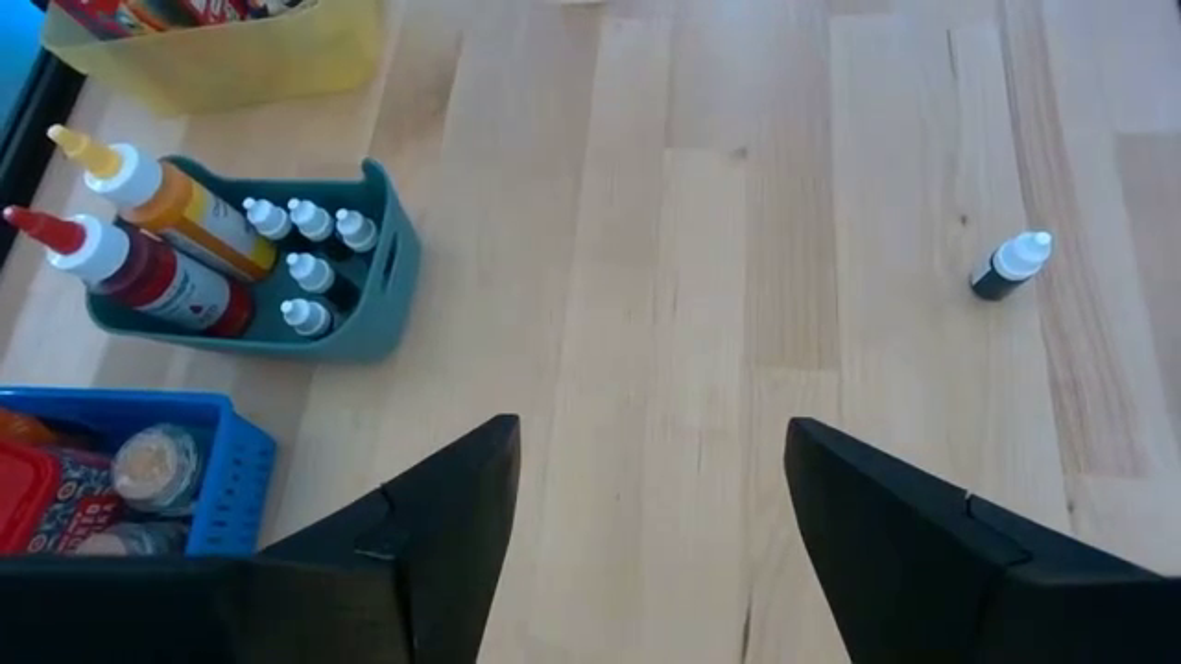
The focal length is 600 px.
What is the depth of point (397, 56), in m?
0.40
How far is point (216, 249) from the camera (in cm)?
31.8
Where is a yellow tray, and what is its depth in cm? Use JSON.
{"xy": [214, 67], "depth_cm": 37.0}
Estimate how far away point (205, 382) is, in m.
0.34
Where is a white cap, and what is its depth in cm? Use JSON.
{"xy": [305, 314], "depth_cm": 29.7}
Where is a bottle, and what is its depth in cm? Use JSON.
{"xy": [133, 270], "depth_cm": 27.6}
